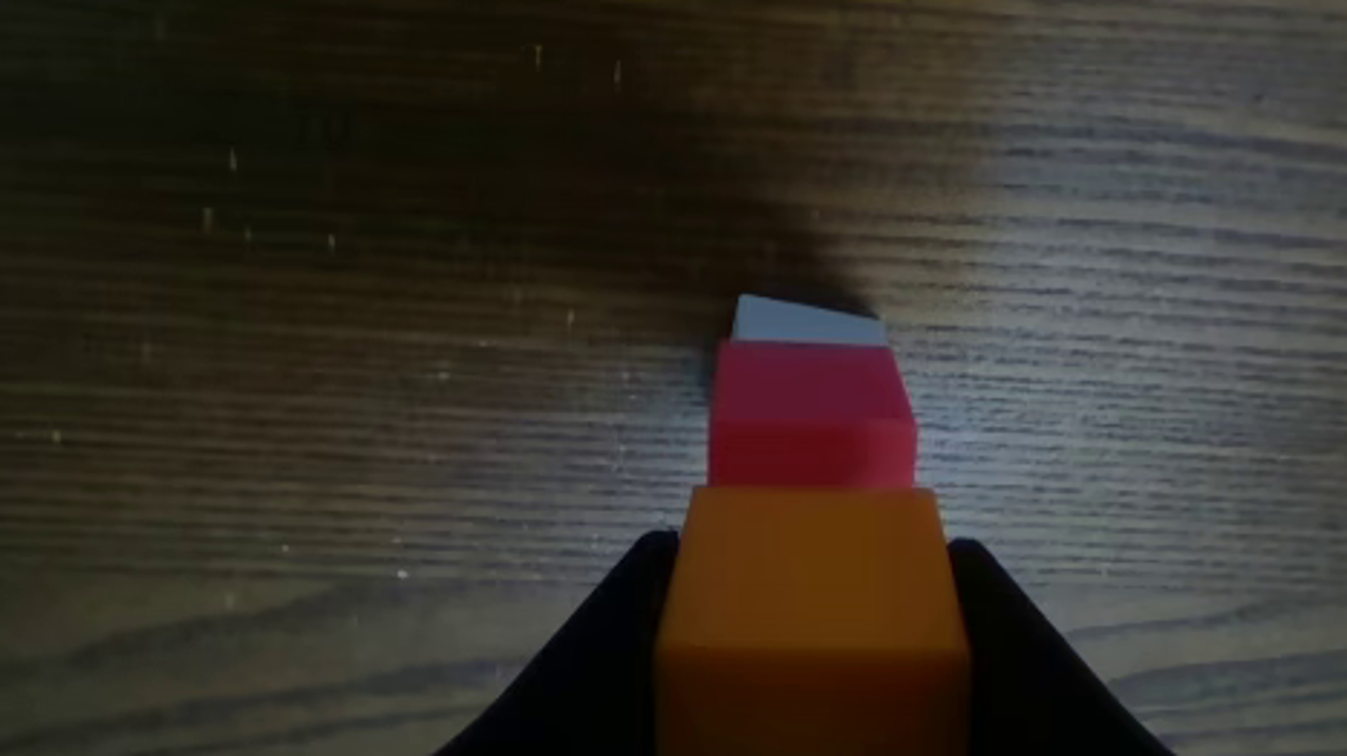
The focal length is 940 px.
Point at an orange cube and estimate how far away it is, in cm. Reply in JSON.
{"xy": [809, 653], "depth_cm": 7.4}
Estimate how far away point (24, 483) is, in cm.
16.6
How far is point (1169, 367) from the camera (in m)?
0.171
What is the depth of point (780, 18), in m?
0.153
